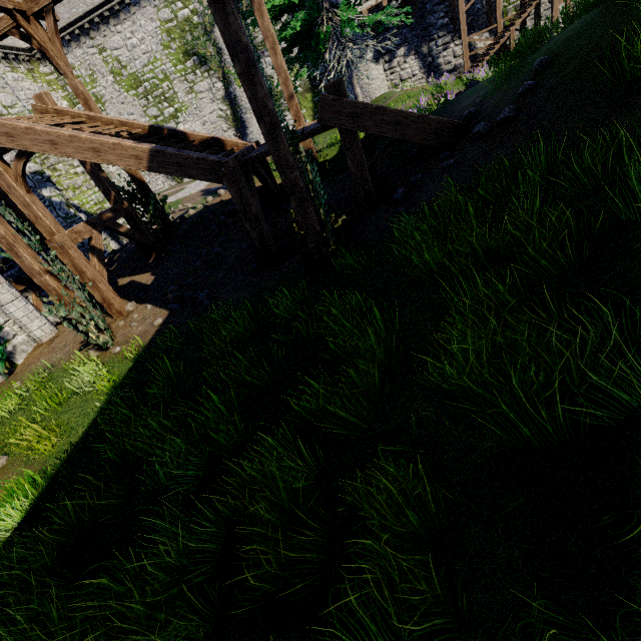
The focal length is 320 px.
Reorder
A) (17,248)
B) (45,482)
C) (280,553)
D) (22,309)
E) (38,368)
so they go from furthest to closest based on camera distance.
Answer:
(22,309)
(38,368)
(17,248)
(45,482)
(280,553)

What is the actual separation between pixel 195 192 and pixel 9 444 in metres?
20.5

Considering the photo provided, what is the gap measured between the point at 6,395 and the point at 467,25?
32.9m

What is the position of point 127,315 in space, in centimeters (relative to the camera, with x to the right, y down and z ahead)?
(-555, -13, 922)

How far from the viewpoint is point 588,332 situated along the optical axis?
2.46m

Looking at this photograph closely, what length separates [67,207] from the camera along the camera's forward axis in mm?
12484

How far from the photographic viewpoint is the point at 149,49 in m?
26.6

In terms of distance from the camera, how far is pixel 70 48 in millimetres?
26609

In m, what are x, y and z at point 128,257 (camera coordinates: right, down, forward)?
(-7.51, -2.45, 12.55)

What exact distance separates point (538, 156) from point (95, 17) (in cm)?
3640

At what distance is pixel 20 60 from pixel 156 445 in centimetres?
3800

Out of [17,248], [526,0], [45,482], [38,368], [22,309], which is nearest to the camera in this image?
[45,482]

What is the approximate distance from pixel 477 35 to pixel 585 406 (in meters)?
31.4

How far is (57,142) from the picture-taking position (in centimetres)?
688

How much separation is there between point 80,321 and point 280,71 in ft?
29.2

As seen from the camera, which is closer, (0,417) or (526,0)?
(0,417)

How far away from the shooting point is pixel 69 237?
8375 mm

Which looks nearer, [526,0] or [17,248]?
[17,248]

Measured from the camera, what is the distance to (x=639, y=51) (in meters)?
3.53

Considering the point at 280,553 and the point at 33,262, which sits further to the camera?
the point at 33,262

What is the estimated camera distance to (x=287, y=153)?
18.7ft

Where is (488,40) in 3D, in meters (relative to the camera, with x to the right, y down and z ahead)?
(11.67, -19.47, 22.30)

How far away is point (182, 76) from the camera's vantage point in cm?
2758
